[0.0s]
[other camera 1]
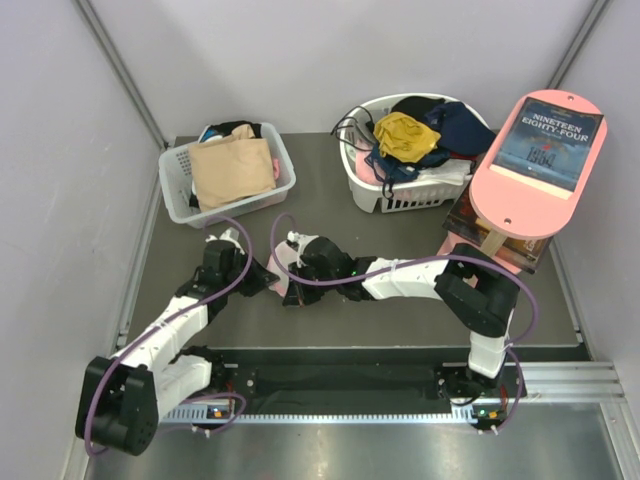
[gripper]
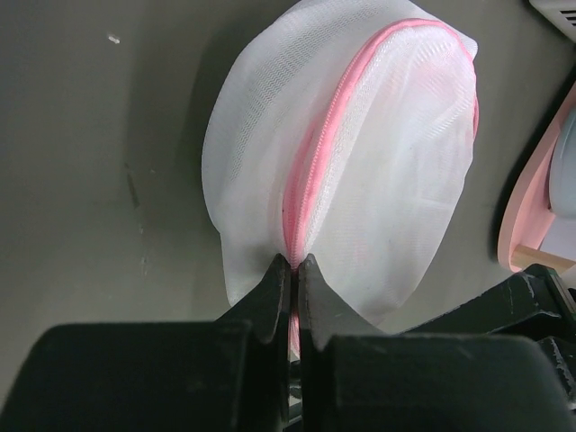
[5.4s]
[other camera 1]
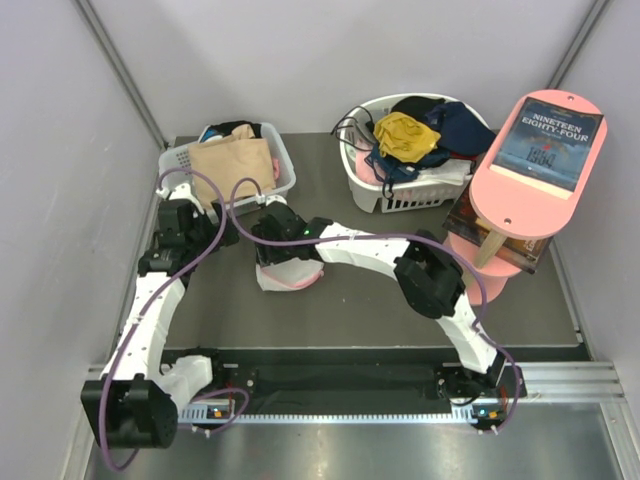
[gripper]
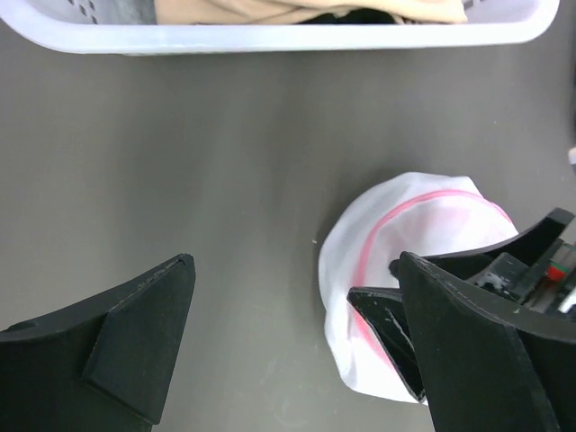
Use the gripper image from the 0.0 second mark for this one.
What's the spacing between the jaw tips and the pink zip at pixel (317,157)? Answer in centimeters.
roughly 5.2cm
